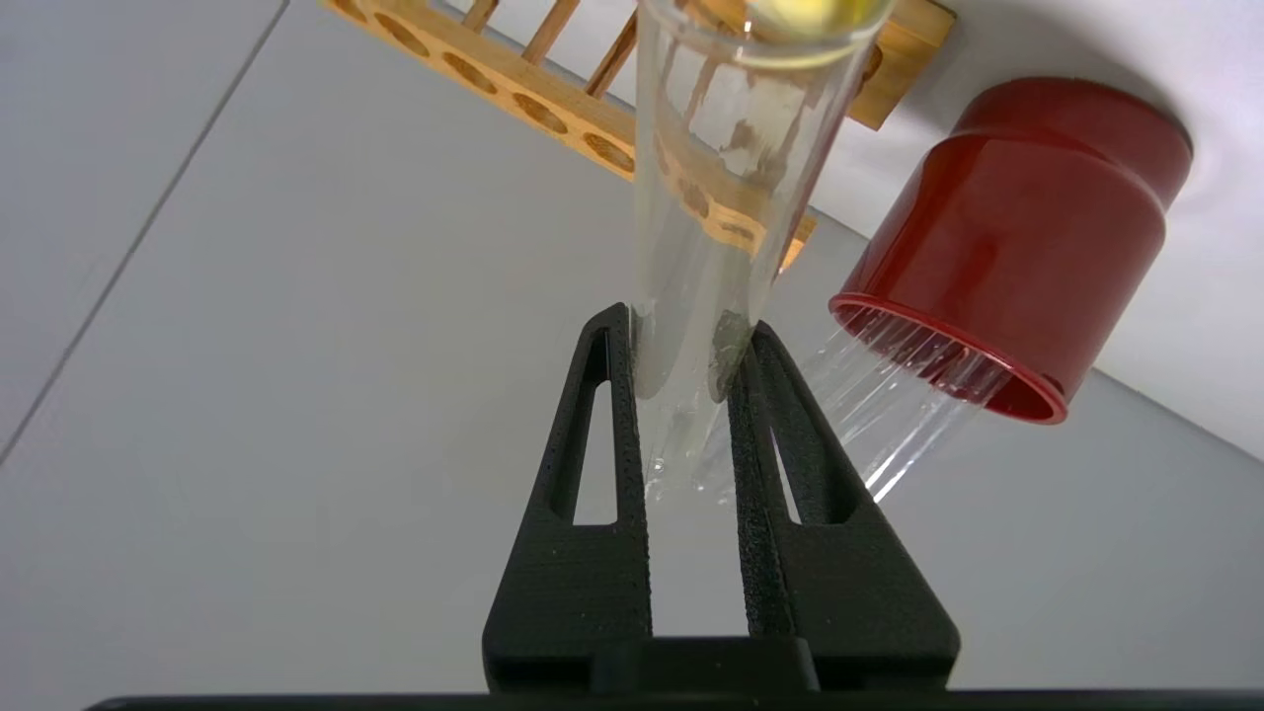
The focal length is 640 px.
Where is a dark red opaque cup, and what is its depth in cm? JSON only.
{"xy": [1018, 247], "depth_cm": 18.1}
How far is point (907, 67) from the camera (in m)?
0.20
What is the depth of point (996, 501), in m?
0.40
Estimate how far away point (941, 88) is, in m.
0.23
